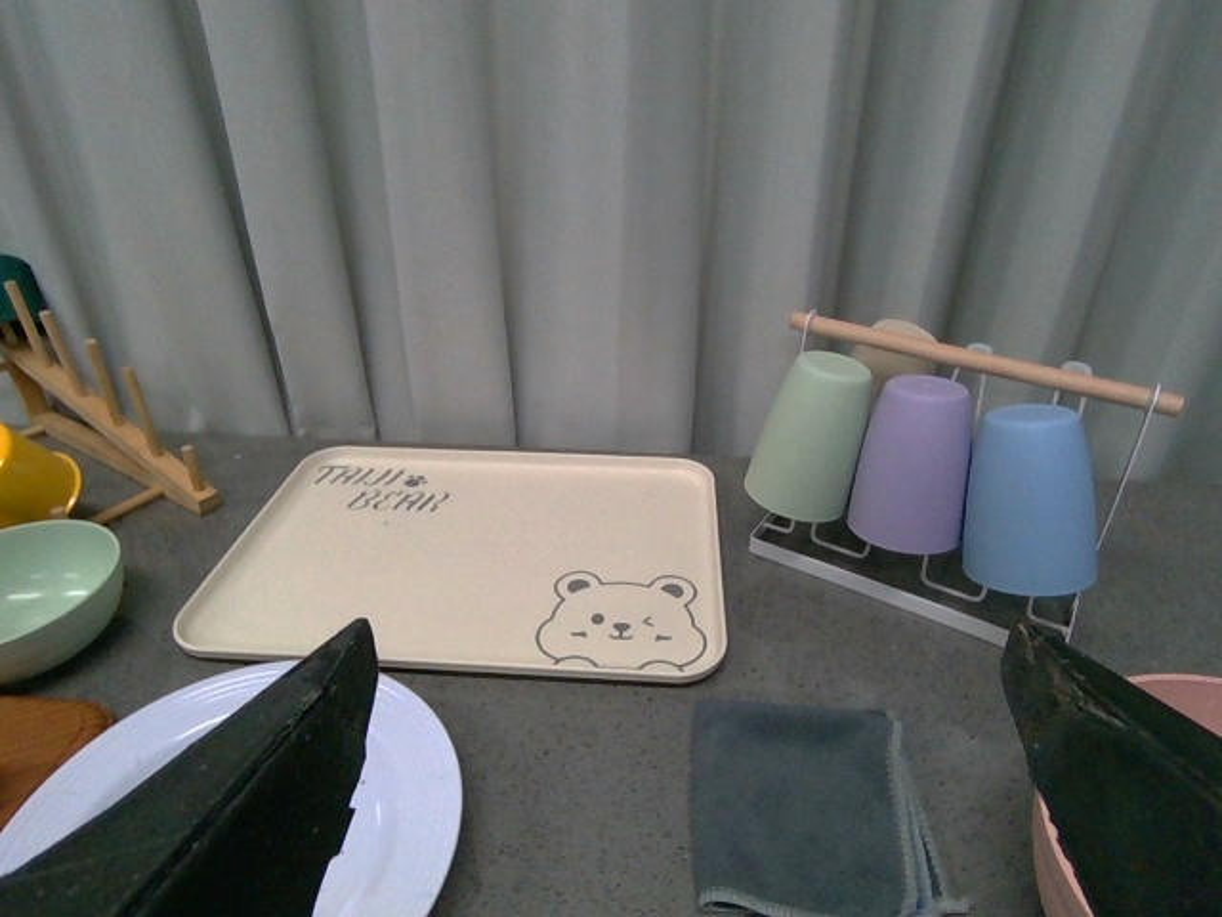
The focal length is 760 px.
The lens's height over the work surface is 36.6 centimetres.
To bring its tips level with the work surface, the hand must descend 29.6 centimetres.
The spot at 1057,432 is 15.9 centimetres above the work surface.
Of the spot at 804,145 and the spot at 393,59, the spot at 804,145 is lower.
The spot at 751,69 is 33.8 centimetres above the work surface.
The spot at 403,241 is 21.0 centimetres above the work surface.
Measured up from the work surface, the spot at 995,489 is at 11.8 centimetres.
